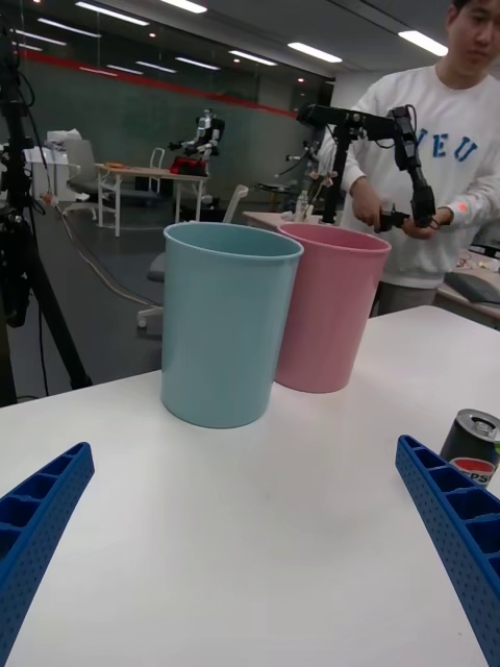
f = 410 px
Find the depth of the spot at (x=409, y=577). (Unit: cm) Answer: Approximately 34.1 cm.
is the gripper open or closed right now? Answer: The gripper is open, with its two blue fingers wide apart.
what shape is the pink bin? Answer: round, tapering towards the base
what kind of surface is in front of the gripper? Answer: a plain white tabletop
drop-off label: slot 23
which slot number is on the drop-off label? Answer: The label says slot 23.
